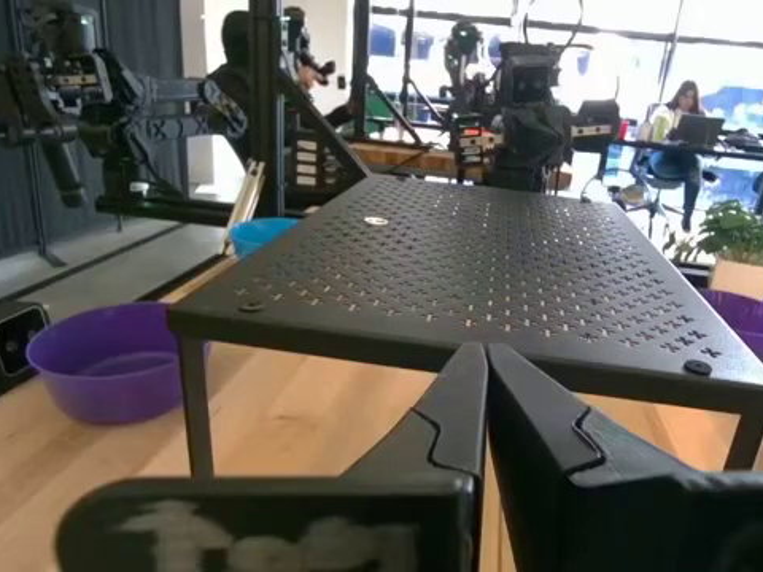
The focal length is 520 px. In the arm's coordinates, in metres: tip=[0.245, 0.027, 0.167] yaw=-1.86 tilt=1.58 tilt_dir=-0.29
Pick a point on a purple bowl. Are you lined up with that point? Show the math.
Purple bowl: at (102, 356)
Spot straight below the gripper: (484, 500)
Error right in the image ≈ -0.278 m
Error up in the image ≈ 0.268 m
Image right, in the arm's axes = (cos(yaw), sin(yaw)) = (cos(-1.86), sin(-1.86)) = (-0.285, -0.958)
Image up, in the arm's axes = (-sin(yaw), cos(yaw)) = (0.958, -0.285)
Move = error right × image right + error up × image up = -0.278 × (-0.285, -0.958) + 0.268 × (0.958, -0.285) = (0.336, 0.190) m
New position = tip + move = (0.245, 0.027) + (0.336, 0.190) = (0.581, 0.217) m
Distance to move = √(0.336² + 0.190²) = 0.386 m
Lined up (within 0.02 m)? 0.386 ≥ 0.02, so no
